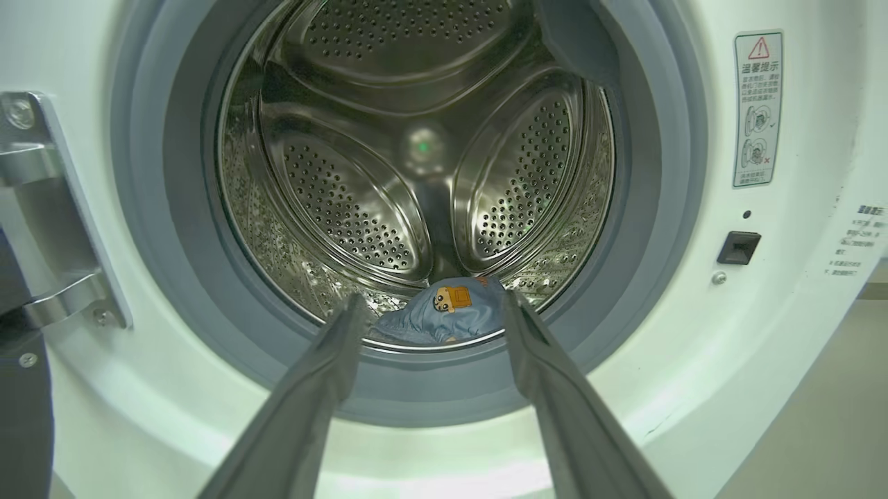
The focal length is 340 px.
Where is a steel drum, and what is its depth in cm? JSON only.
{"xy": [416, 138], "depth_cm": 48.9}
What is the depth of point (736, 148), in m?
0.183
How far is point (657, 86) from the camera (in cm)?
16.7
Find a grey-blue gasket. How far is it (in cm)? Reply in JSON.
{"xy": [652, 208], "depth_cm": 20.0}
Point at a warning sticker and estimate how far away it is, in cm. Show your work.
Location: (757, 107)
Opposite edges: (757, 184), (759, 33)
Size in the image = √((759 − 757)² + (184 − 33)²) = 151 px
Actual size ≈ 8.1 cm
Depth = focal length × actual size / size in the image = 340 × 8.1 / 151 = 18.2 cm
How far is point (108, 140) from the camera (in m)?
0.163
